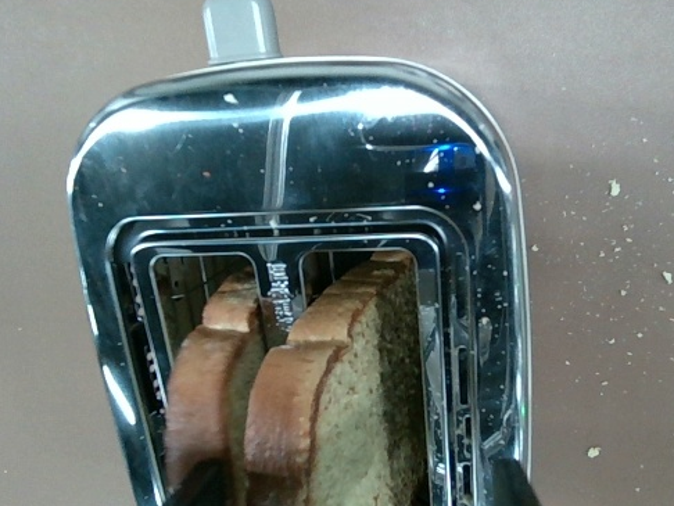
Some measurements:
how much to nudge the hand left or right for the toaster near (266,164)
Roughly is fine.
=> It comes to 3 centimetres to the left.
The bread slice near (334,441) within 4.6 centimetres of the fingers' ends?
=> Yes.
